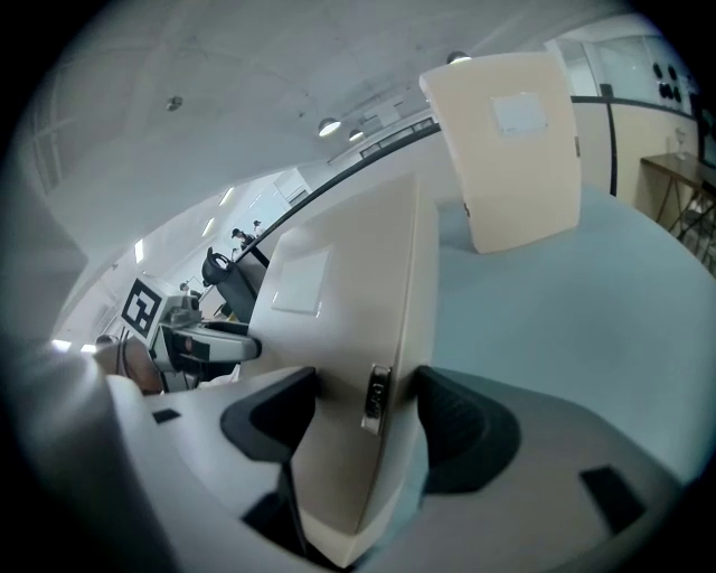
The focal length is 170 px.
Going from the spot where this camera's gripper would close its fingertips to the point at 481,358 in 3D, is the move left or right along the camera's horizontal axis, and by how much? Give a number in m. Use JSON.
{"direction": "right", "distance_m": 0.156}

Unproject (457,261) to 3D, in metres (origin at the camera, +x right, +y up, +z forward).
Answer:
(0.191, 0.045, 0.327)

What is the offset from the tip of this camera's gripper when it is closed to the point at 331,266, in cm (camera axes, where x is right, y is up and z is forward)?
(-2.2, 6.7, 3.5)

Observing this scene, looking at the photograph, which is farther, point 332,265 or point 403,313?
point 332,265

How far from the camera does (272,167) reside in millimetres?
3254

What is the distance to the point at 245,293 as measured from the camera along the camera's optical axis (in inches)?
30.20

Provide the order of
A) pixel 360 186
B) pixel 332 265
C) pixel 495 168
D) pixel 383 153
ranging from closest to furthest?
pixel 332 265, pixel 495 168, pixel 383 153, pixel 360 186

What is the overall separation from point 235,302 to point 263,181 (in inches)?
223.49

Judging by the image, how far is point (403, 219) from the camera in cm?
12.3

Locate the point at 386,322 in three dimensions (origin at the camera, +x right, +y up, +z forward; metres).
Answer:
(0.013, -0.025, 0.104)

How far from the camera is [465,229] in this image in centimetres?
38.4

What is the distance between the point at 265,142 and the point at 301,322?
4780 millimetres

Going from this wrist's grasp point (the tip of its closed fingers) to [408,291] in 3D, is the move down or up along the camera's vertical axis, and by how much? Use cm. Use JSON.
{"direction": "up", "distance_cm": 4.7}

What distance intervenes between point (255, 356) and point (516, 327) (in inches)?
13.09

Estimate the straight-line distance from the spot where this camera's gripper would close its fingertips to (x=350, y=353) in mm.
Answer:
7

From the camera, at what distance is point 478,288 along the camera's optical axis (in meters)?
0.26

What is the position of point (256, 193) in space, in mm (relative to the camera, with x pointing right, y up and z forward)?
(-3740, 3076, 4765)

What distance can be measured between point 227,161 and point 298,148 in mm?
2444

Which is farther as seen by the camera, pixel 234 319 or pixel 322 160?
pixel 322 160

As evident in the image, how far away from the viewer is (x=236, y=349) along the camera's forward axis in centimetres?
15.4

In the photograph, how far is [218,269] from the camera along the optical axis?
69.6cm

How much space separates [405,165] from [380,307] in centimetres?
57.7

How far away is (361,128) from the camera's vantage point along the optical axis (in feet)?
16.05

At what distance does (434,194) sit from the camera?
538 mm

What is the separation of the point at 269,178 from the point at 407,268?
253.21 inches

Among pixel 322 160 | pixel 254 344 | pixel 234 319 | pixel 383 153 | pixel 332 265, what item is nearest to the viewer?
pixel 332 265

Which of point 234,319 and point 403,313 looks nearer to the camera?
point 403,313
